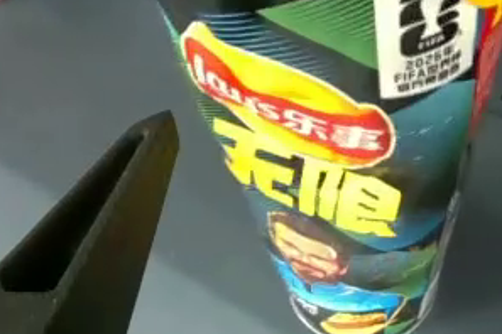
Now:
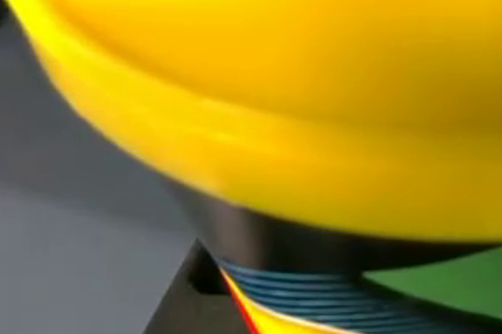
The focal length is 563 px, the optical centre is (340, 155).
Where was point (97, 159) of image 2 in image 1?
[89, 142]
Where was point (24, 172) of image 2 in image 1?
[16, 145]
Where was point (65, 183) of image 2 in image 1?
[52, 163]
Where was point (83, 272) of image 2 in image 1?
hidden
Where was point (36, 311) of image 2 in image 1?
out of view
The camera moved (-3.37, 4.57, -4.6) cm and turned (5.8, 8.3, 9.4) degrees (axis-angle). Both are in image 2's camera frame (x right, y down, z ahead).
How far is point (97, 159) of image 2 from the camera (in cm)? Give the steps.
In image 1: (89, 142)
Lens distortion: small
Corrected for the turn = (89, 142) rotated by (-5.8, -8.3, -9.4) degrees = (-12, 252)
Shift in x = -12 - 97 = -109 px
Pixels from centre = -12 - 340 = -352 px
Depth = (focal length * move right - pixels from centre * move ahead) / shift = (563 * (-3.37) - (-352) * (-4.6)) / (-109) = (-1897.31 - 1619.2) / (-109) = -3516.51 / (-109) = 32.3 cm
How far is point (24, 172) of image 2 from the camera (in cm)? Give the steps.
In image 1: (16, 145)
Lens distortion: small
Corrected for the turn = (16, 145) rotated by (-5.8, -8.3, -9.4) degrees = (-99, 270)
Shift in x = -99 - 24 = -123 px
Pixels from centre = -99 - 340 = -439 px
Depth = (focal length * move right - pixels from centre * move ahead) / shift = (563 * (-3.37) - (-439) * (-4.6)) / (-123) = (-1897.31 - 2019.4) / (-123) = -3916.71 / (-123) = 31.8 cm
